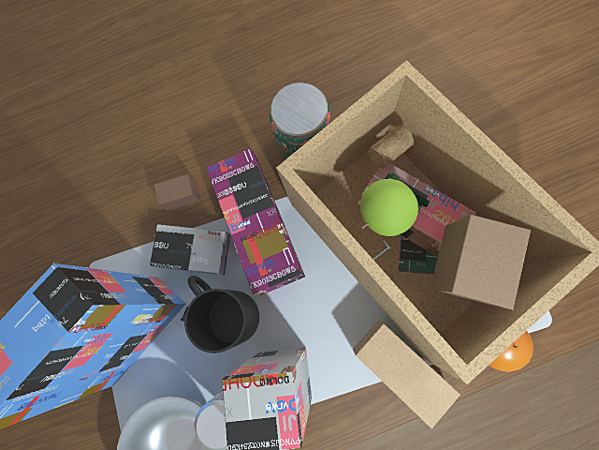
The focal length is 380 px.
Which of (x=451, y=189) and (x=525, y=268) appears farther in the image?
(x=451, y=189)

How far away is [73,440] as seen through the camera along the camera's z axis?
558 millimetres

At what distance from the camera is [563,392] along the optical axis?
1057 mm

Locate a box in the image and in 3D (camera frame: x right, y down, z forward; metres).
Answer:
(405, 373), at (0.134, 0.187, 0.478)

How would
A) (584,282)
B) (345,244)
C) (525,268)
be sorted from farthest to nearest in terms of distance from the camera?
(584,282) → (525,268) → (345,244)

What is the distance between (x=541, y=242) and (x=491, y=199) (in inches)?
2.94

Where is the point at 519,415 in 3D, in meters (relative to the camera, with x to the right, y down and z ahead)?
(0.613, 0.530, 1.055)

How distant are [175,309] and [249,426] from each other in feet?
0.820

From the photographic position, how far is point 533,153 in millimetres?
585

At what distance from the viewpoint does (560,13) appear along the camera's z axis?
0.627 m

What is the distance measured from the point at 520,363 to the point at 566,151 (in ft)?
1.089

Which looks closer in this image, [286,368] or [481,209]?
[286,368]

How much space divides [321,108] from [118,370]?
46.4cm

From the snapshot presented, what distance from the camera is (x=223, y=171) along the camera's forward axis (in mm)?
550

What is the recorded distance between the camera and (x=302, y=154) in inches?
17.12

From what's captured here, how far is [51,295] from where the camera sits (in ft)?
1.184

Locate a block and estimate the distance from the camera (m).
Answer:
(177, 192), 0.580 m

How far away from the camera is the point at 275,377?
1.204 feet

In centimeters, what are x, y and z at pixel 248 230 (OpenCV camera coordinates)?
(-7.1, 0.7, 53.0)
